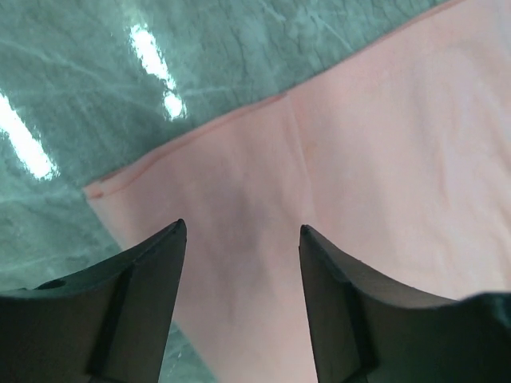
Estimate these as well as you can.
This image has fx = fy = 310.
fingertip distance (the pink cloth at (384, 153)) (cm): 13.7
